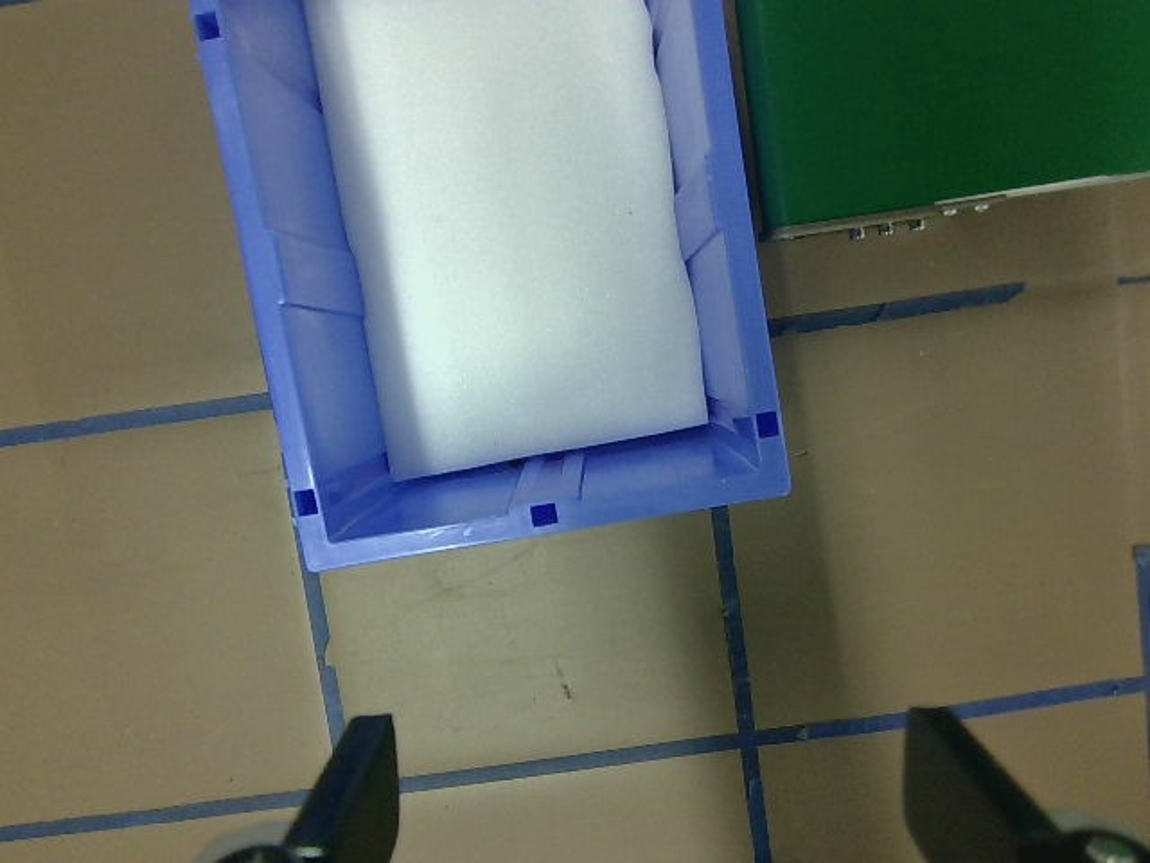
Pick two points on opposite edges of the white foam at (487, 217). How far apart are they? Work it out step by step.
Real span ≈ 17.5 cm
Endpoints: (350, 240), (671, 187)
Span in pixels = √((671 − 350)² + (240 − 187)²) = 325 px
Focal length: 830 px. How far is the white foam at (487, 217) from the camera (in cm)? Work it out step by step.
Distance = focal length × real span / span in pixels = 830 × 17.5 / 325 = 44.7 cm
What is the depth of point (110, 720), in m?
0.53
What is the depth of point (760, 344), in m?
0.35
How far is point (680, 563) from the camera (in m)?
0.51
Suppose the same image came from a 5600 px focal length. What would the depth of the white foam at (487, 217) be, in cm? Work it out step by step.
Distance = focal length × real span / span in pixels = 5600 × 17.5 / 325 = 301.5 cm
